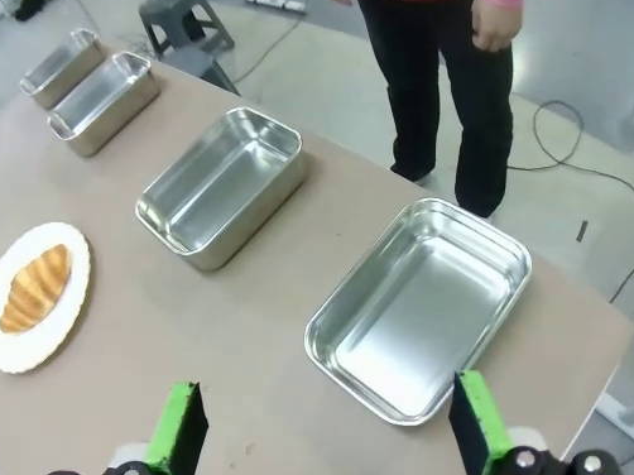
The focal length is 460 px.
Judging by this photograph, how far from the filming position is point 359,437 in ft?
1.20

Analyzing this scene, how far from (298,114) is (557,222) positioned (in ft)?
3.70

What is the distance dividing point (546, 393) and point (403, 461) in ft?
0.45

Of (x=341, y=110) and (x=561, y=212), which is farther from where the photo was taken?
(x=341, y=110)

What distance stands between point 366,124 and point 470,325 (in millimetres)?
1491

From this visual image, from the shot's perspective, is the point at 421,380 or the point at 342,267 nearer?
the point at 421,380

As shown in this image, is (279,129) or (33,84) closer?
(279,129)

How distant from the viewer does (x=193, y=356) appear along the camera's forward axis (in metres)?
0.44

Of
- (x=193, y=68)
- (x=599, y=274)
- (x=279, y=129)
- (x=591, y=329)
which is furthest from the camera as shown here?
(x=193, y=68)

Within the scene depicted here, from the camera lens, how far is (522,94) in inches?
65.02

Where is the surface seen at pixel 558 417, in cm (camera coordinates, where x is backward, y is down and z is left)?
(-32.9, 15.0, -20.8)

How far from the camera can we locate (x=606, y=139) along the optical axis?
4.738ft

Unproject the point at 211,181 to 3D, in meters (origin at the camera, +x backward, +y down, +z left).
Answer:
(-0.553, -0.071, 0.130)

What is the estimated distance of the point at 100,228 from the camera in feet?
1.86

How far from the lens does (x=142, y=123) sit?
26.12 inches

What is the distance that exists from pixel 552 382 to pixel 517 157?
1324 mm

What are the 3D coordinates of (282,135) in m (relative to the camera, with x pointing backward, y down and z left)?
(-0.521, -0.119, 0.040)

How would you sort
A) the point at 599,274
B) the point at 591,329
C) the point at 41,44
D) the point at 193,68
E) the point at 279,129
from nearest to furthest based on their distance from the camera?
1. the point at 591,329
2. the point at 279,129
3. the point at 599,274
4. the point at 193,68
5. the point at 41,44

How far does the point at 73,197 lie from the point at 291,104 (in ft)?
4.76

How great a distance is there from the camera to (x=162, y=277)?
1.643 feet

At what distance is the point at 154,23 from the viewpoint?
1.94 metres

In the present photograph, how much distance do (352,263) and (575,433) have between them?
0.876ft

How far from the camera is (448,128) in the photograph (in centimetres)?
166.0
